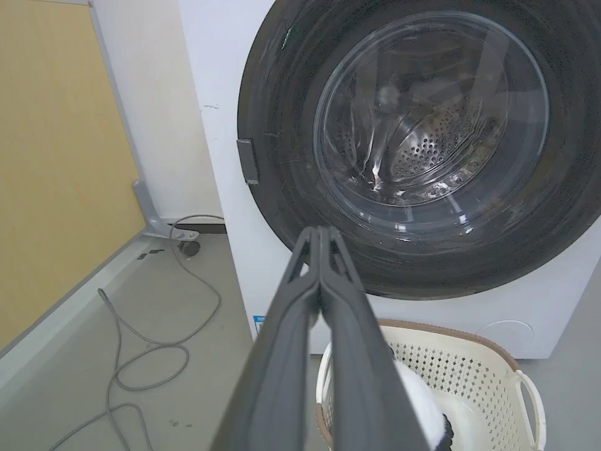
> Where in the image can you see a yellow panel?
(10,188)
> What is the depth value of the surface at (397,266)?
About 48.2 cm
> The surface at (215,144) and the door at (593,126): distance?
About 48.4 cm
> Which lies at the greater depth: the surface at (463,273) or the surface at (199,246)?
The surface at (199,246)
